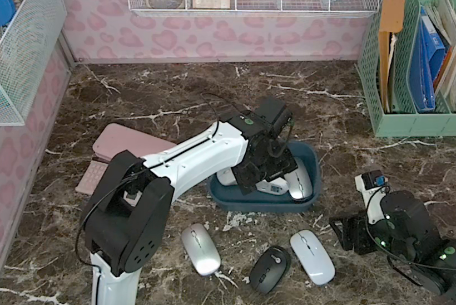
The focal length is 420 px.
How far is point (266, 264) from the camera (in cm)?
84.4
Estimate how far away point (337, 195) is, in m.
0.95
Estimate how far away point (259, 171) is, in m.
0.80
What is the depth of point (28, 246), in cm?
88.8
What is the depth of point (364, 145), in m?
1.04
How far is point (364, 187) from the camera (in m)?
0.79
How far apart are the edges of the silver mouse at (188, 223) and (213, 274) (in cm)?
11.6
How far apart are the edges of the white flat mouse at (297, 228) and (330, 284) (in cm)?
12.2
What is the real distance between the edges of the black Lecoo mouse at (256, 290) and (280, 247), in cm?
9.4
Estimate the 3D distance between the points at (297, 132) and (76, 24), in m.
0.69
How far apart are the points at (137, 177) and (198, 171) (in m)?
0.08
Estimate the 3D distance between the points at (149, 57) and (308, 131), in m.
0.54
